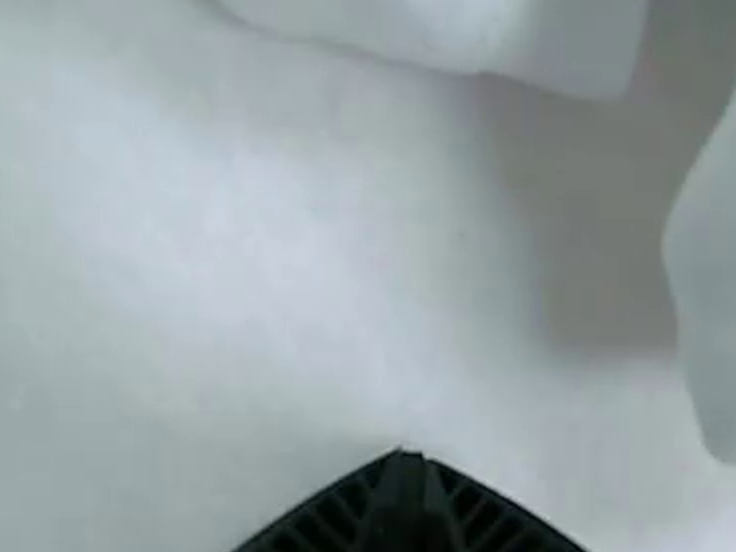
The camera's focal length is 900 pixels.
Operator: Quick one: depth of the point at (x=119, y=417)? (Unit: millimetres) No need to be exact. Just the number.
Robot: 127
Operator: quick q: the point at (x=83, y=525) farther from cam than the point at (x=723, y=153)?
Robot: yes
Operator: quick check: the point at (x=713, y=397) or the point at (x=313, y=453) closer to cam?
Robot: point at (x=713, y=397)
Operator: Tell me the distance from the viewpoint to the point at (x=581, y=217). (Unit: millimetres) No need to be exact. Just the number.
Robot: 120
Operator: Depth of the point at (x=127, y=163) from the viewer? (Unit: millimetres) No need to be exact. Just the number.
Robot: 128
